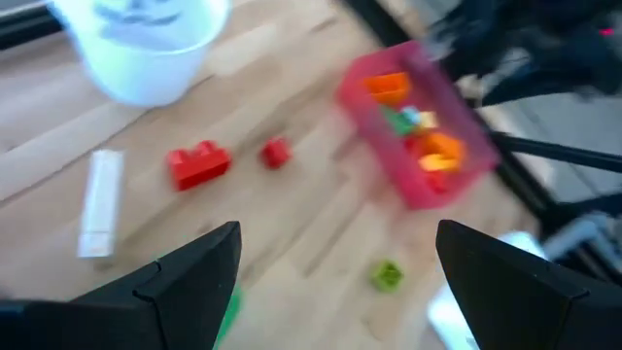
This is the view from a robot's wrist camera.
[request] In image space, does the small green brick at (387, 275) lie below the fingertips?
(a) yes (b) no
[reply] (a) yes
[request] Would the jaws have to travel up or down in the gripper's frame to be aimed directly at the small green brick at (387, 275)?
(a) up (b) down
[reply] (b) down
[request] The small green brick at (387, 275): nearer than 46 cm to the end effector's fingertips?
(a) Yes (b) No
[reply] (a) Yes
